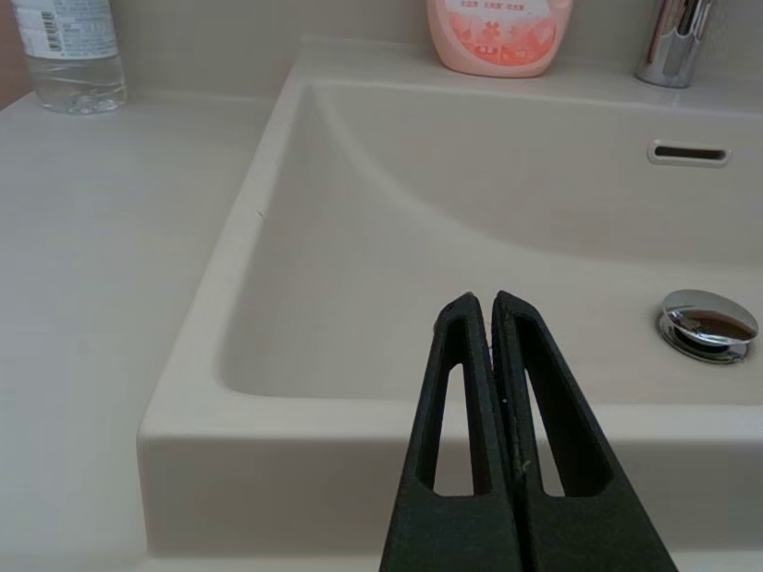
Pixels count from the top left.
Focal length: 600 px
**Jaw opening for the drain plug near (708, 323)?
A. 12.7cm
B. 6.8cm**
B

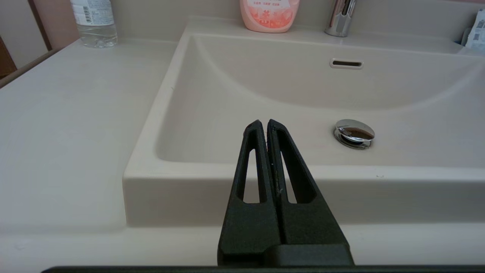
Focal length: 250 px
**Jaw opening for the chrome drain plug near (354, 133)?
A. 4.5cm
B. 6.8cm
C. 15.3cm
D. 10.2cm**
B

